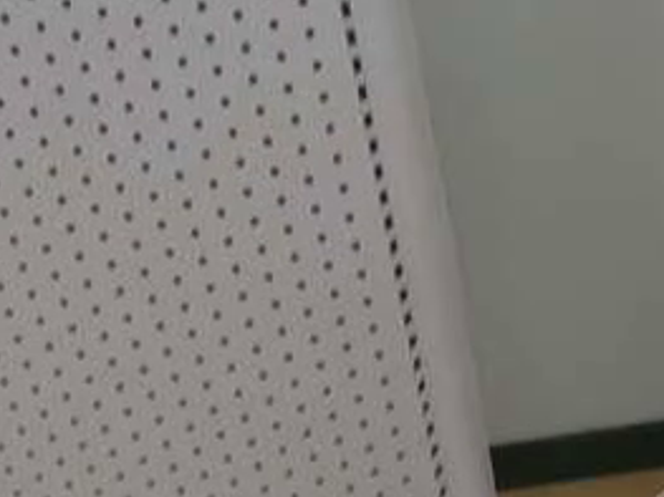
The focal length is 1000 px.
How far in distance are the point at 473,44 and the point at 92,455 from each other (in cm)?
61.9

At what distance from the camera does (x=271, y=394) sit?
583 millimetres

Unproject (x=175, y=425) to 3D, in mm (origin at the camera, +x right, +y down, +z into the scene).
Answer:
(-94, 107, 594)

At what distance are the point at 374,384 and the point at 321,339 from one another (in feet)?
0.134

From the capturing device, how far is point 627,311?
1.084 meters

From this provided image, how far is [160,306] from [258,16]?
0.555ft

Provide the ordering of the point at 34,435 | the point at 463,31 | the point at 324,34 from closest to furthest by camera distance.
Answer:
the point at 324,34, the point at 34,435, the point at 463,31

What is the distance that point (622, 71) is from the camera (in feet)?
3.369

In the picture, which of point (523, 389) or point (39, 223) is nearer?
point (39, 223)

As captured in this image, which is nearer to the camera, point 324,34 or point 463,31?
point 324,34

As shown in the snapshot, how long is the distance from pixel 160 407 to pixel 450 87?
57.4cm

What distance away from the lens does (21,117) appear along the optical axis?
560 millimetres

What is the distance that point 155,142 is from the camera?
55.6 cm

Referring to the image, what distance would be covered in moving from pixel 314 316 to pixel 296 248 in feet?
0.133

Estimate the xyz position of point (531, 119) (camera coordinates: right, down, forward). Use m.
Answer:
(0.206, -0.130, 1.051)

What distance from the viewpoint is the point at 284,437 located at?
23.19 inches

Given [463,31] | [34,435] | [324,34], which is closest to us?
[324,34]

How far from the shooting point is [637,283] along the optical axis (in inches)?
42.32

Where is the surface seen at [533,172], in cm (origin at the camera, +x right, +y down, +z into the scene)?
(21.2, -7.7, 106.3)

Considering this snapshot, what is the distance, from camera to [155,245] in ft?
1.867

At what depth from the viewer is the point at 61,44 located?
0.548 metres

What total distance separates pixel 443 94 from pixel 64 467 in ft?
1.965
